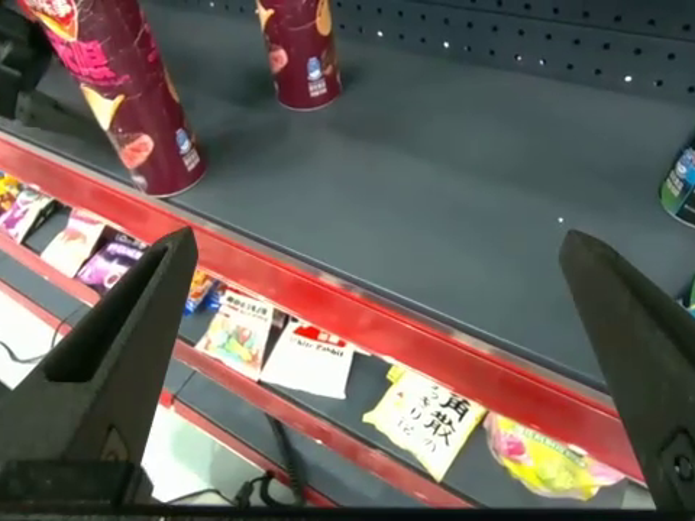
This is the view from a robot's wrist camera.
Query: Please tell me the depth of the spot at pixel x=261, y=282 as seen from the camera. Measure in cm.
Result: Looks like 35.7 cm.
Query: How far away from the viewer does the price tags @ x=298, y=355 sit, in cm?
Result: Somewhere near 72.5 cm.
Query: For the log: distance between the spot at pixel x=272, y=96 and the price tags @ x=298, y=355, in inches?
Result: About 15.7 in.
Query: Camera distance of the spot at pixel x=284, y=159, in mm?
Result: Maybe 411 mm.
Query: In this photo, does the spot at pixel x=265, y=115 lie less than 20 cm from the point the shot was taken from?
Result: Nope.
